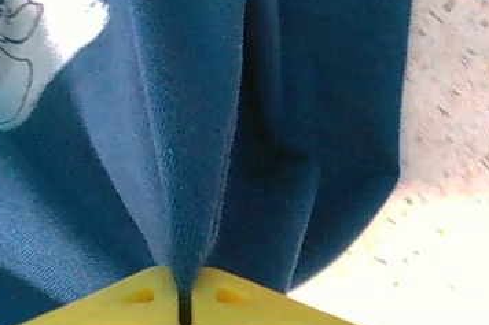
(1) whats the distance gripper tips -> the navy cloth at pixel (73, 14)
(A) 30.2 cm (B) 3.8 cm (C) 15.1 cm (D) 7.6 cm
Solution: (C) 15.1 cm
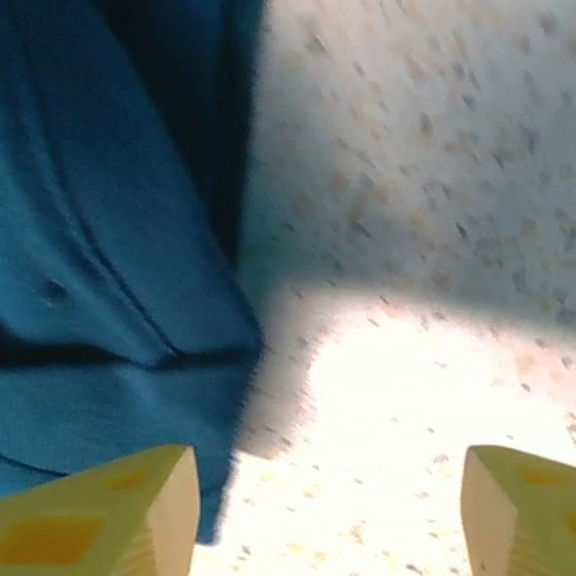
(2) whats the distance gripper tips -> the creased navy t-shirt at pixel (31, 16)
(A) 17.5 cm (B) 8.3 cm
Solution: (B) 8.3 cm
